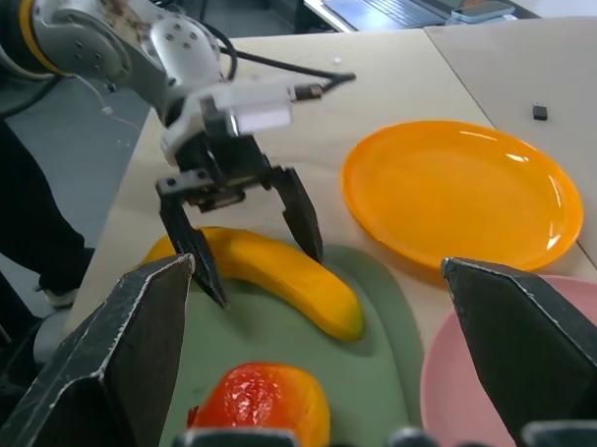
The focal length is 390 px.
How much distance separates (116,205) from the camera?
350 millimetres

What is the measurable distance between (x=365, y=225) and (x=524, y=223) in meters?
0.14

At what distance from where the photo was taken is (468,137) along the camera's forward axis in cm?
40.1

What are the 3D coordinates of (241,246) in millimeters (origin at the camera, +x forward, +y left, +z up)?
(273, 40, -16)

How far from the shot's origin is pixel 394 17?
1132 mm

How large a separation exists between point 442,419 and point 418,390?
0.92 inches

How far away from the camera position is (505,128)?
442 millimetres

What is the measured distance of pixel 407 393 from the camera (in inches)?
9.13

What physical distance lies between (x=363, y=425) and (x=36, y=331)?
1.156 ft

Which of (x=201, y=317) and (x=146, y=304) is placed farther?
(x=201, y=317)

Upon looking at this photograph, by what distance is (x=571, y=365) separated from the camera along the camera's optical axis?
0.06 metres

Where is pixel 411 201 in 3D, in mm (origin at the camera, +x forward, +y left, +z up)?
(347, -100, 19)

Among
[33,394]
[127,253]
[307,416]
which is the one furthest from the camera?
[127,253]

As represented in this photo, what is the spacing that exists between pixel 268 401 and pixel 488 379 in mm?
124

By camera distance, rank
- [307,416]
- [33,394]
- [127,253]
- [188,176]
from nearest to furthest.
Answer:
[33,394]
[307,416]
[188,176]
[127,253]

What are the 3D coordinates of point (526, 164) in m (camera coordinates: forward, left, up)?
(0.370, -0.216, 0.056)

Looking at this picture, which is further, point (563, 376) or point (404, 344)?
point (404, 344)

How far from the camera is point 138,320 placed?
67 mm

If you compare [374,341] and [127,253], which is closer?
[374,341]

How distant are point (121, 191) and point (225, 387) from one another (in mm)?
244

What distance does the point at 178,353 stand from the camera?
0.09 metres

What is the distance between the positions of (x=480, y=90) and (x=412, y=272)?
1.062ft

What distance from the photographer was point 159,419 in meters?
0.07
